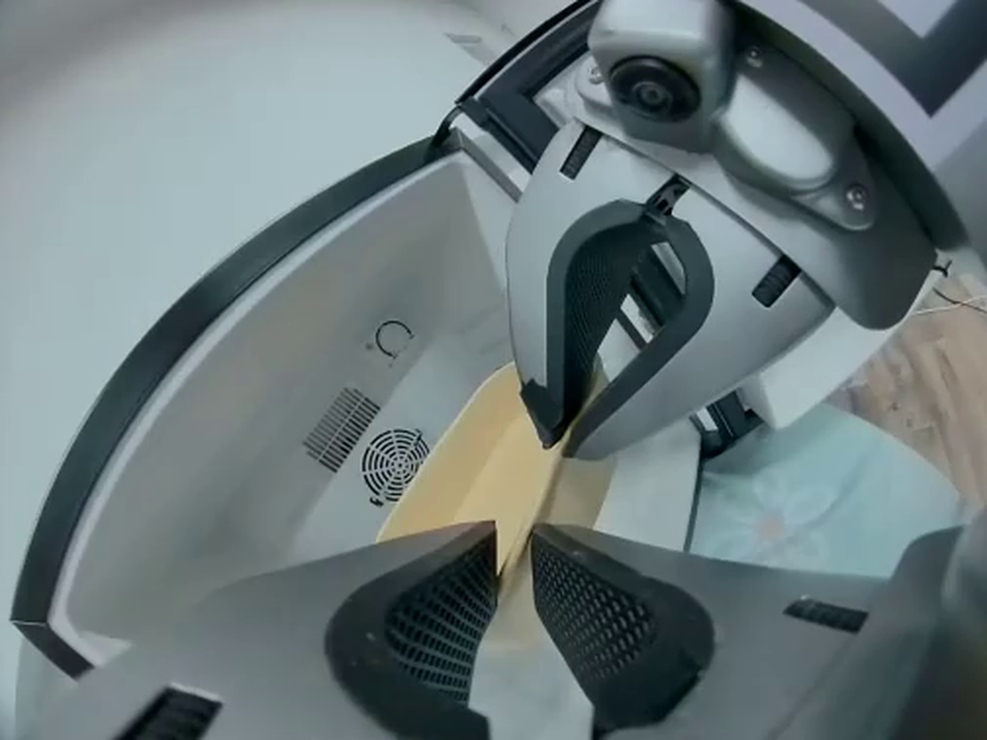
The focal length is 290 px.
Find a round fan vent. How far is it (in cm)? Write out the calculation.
Pixel: (394, 455)
Edges: (371, 490), (412, 429)
Size in the image = √((412 - 371)² + (490 - 429)²) = 73 px
Real size ≈ 8.1 cm
Distance = focal length · real size / size in the image = 290 · 8.1 / 73 = 32.2 cm
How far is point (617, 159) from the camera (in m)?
0.088
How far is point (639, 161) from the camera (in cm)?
8.5
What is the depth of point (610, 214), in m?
0.096
